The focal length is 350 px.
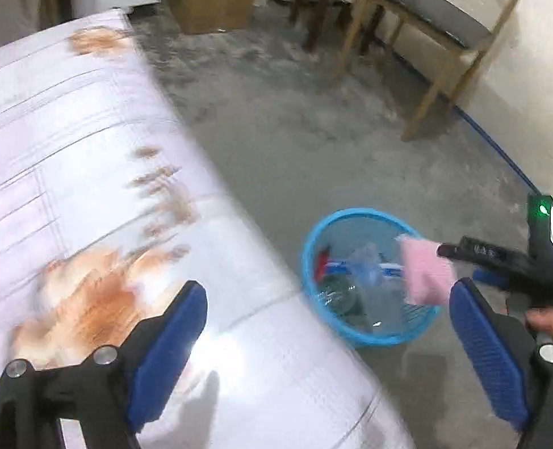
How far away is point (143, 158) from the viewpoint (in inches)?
10.37

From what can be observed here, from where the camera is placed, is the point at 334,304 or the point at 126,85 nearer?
the point at 126,85

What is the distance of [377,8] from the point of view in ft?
3.823

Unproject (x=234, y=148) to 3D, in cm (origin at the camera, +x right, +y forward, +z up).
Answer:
(-11.6, 93.1, 20.4)

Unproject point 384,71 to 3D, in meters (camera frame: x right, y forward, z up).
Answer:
(0.449, 1.332, 0.652)

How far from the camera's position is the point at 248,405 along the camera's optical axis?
0.590 ft

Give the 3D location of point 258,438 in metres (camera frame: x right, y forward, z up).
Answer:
(-0.014, 0.170, -0.120)

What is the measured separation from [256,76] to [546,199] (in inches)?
41.03

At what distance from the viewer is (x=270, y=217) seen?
833mm

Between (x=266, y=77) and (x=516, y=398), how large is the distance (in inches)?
47.83

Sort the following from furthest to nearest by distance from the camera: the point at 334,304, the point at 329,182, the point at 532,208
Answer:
the point at 329,182 > the point at 334,304 > the point at 532,208

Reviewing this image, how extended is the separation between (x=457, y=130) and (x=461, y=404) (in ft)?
3.344

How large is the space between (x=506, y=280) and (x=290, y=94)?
981 millimetres

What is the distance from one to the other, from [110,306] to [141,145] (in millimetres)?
136

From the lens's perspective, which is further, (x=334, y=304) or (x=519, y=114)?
(x=519, y=114)

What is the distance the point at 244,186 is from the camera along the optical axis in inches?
34.18

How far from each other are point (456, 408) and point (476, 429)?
0.271 ft

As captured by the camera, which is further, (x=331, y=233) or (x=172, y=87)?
(x=172, y=87)

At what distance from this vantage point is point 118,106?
28.9cm

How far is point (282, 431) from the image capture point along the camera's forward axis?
0.173m

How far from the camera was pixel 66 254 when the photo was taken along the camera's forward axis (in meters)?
0.208

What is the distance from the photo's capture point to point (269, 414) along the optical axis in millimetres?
178

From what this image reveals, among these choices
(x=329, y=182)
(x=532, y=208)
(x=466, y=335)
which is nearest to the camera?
(x=466, y=335)
